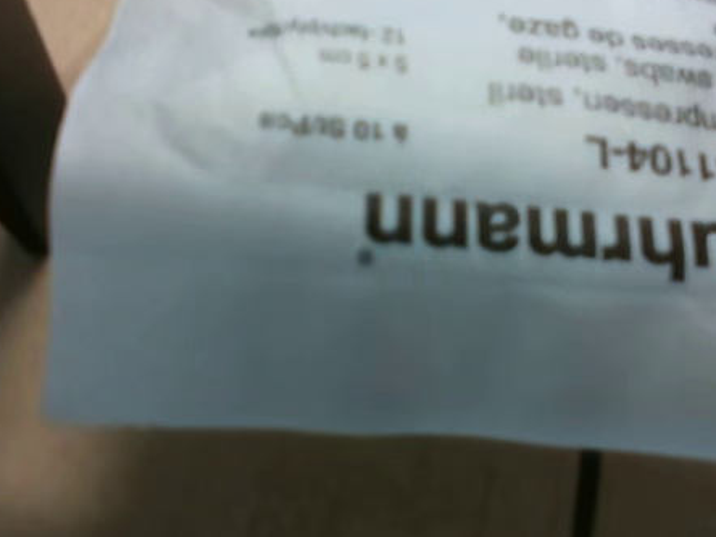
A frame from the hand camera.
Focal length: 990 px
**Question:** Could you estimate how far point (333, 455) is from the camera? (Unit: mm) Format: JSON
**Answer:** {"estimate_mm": 95}

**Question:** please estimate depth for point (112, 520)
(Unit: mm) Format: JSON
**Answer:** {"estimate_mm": 90}

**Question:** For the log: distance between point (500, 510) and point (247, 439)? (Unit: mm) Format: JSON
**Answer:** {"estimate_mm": 25}

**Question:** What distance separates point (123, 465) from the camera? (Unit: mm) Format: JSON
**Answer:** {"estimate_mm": 94}

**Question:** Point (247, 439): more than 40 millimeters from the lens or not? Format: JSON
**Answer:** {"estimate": true}

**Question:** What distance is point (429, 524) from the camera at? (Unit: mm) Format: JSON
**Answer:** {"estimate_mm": 90}

